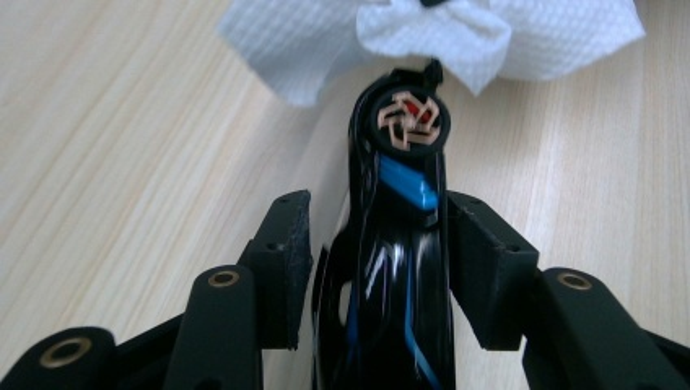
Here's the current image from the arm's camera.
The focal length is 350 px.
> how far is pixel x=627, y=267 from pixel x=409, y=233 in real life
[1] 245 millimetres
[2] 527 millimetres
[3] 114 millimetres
3
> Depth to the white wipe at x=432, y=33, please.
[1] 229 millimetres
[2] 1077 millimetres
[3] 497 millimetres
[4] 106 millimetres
4
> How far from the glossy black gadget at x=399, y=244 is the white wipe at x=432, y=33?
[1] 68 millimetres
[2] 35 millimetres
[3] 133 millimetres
1
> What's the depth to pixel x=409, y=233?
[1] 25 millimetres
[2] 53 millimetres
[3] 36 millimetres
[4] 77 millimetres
4
